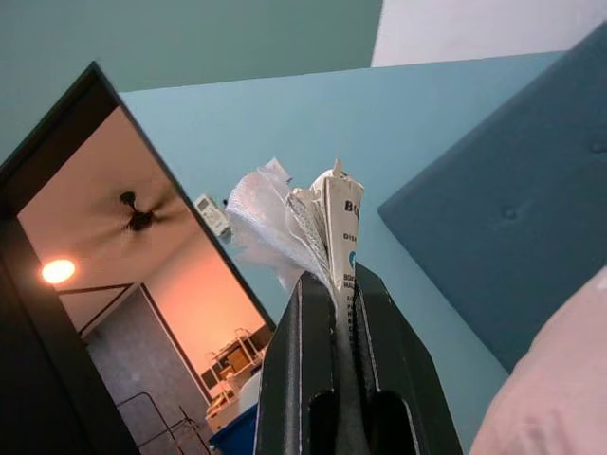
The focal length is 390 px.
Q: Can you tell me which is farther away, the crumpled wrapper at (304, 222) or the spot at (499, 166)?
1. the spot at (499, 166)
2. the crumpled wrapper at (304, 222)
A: 1
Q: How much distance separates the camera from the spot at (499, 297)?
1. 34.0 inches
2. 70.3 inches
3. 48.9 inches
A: 1
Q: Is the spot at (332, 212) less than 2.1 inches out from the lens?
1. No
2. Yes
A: 1
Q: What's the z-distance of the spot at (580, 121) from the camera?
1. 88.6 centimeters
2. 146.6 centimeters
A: 1
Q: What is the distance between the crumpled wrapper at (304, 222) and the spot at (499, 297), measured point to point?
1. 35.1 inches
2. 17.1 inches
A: 1
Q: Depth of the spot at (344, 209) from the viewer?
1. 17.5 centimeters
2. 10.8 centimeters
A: 2
